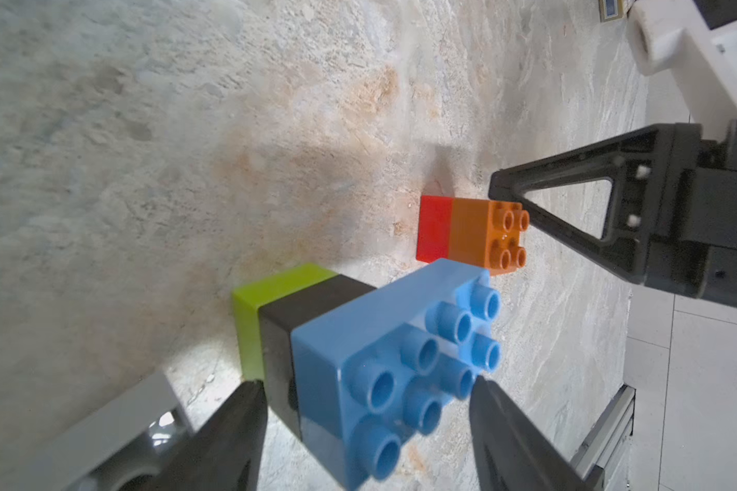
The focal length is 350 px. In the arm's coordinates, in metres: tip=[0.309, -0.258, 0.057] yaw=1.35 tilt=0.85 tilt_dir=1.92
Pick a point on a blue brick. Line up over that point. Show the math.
Blue brick: at (392, 353)
Where the gripper would land: (370, 393)
Gap right in the picture ≈ -0.007 m (as if seen from straight overhead; perspective puts the point's pixel right of the landing spot)
Gap up in the picture ≈ 0.018 m
Picture right, in the arm's axes = (cos(yaw), sin(yaw)) = (cos(1.35), sin(1.35)) = (0.219, 0.976)
Picture up, in the arm's axes = (-sin(yaw), cos(yaw)) = (-0.976, 0.219)
Move = gap right * picture right + gap up * picture up = -0.007 * (0.219, 0.976) + 0.018 * (-0.976, 0.219) = (-0.019, -0.003) m
New position = tip + move = (0.309, -0.258) + (-0.019, -0.003) = (0.290, -0.261) m
Distance to move = sqrt((-0.019)^2 + (-0.003)^2) = 0.019 m
Lined up before moving (within 0.02 m)? 0.019 < 0.02, so yes
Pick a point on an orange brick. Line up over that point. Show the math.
Orange brick: at (489, 224)
Where the gripper would land: (370, 393)
Gap right in the picture ≈ 0.073 m
Gap up in the picture ≈ 0.037 m
Picture right, in the arm's axes = (cos(yaw), sin(yaw)) = (cos(1.35), sin(1.35)) = (0.219, 0.976)
Picture up, in the arm's axes = (-sin(yaw), cos(yaw)) = (-0.976, 0.219)
Move = gap right * picture right + gap up * picture up = 0.073 * (0.219, 0.976) + 0.037 * (-0.976, 0.219) = (-0.020, 0.079) m
New position = tip + move = (0.309, -0.258) + (-0.020, 0.079) = (0.289, -0.179) m
Distance to move = sqrt((-0.020)^2 + 0.079^2) = 0.081 m
Lined up before moving (within 0.02 m)? 0.081 >= 0.02, so no
